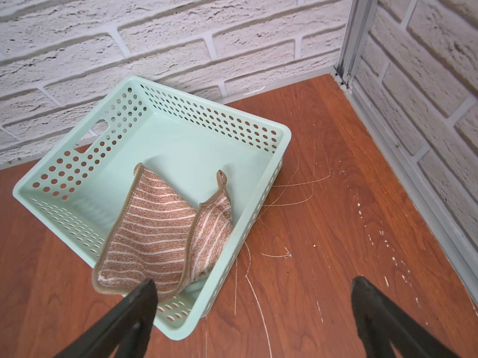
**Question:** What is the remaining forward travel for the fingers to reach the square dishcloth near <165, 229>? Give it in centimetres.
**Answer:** about 17.6 centimetres

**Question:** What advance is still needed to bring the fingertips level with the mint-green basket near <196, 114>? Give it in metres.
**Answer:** about 0.310 metres

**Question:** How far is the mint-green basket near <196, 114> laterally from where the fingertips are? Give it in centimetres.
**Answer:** left by 11.7 centimetres

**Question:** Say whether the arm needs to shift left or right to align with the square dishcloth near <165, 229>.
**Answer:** left

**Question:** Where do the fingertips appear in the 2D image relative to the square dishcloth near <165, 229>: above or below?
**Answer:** below

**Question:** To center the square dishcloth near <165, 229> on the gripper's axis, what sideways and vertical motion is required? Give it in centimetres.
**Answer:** left by 14.4 centimetres, then down by 11.4 centimetres

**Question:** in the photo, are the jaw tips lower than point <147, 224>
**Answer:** yes

